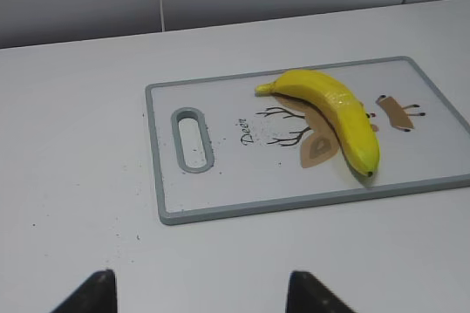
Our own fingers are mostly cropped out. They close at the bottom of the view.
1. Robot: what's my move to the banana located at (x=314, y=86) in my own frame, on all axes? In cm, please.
Right 13.8 centimetres, then up 0.8 centimetres, then forward 41.6 centimetres.
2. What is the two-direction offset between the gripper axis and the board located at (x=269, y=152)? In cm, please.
Right 8.2 centimetres, then down 5.7 centimetres.
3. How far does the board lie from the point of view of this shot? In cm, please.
48.0 centimetres.
